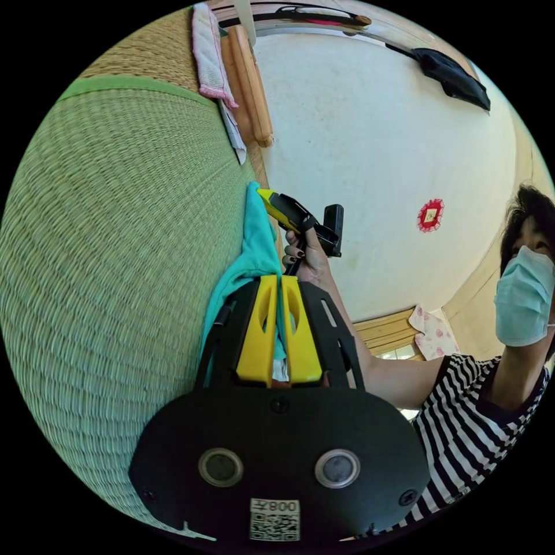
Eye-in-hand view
Question: Quick one: depth of pixel column 155, row 332, in mm? Just the number.
Answer: 97

Question: Distance from camera to pixel column 423, row 274 minus distance to pixel column 334, row 202: what is it, in mm? Just the number.
Answer: 724

Question: From this vantage point, how far off is pixel column 398, row 258, in mm? Just the number.
Answer: 1552

Question: Which is closer: pixel column 242, row 234, pixel column 195, row 266?
Answer: pixel column 195, row 266

Question: How far does the camera sit from pixel column 418, row 339, in mm? Just the number.
Answer: 2205

